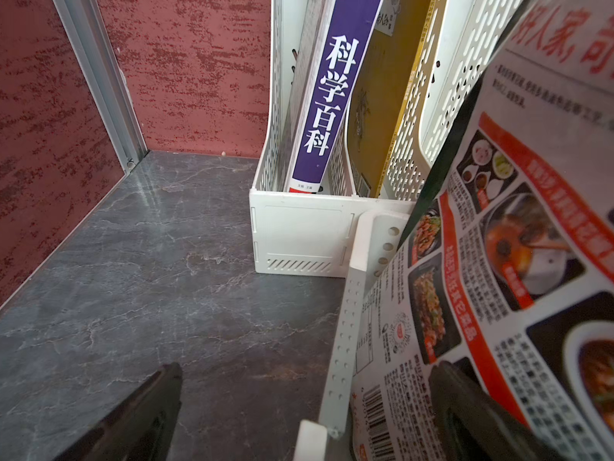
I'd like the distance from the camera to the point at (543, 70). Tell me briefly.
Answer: The point at (543, 70) has a depth from the camera of 8.5 cm.
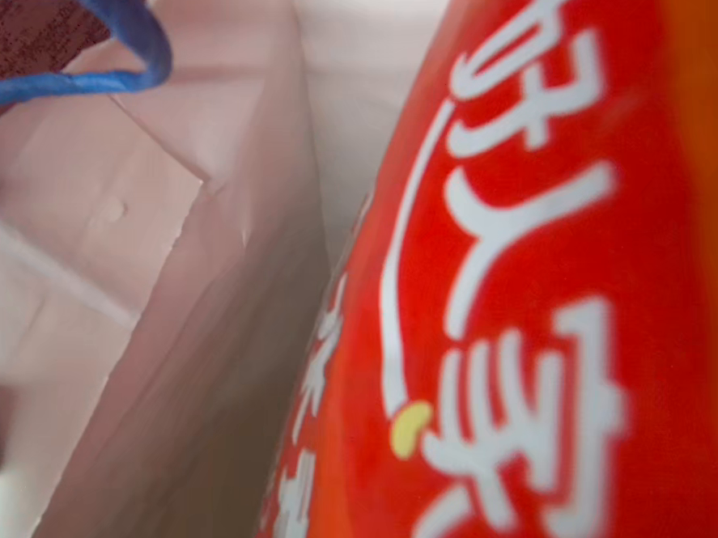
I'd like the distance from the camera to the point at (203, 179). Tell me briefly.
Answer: The point at (203, 179) has a depth from the camera of 13.3 cm.
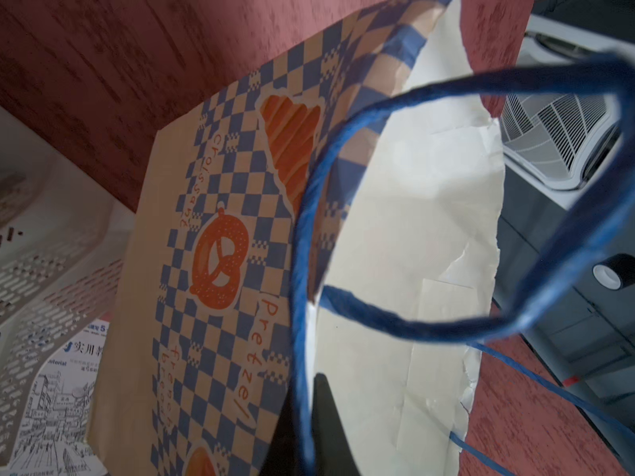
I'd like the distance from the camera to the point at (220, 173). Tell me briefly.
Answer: The point at (220, 173) has a depth from the camera of 13.1 cm.
